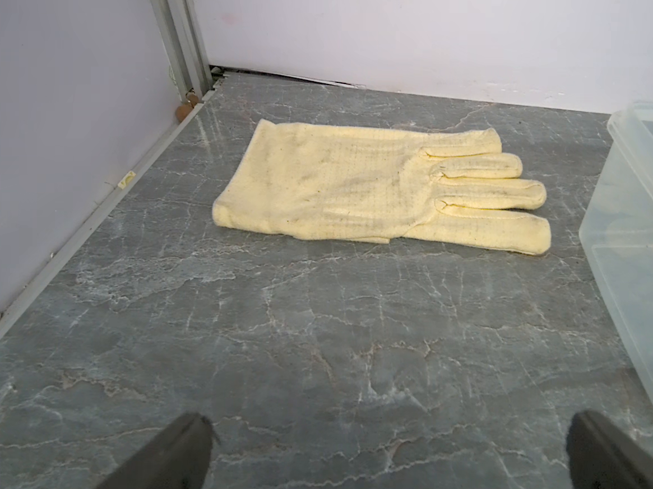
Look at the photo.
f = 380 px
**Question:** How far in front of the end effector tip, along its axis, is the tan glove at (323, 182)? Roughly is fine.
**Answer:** 22 cm

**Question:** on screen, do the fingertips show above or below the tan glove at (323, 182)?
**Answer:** below

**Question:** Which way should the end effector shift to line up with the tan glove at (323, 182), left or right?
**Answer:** left

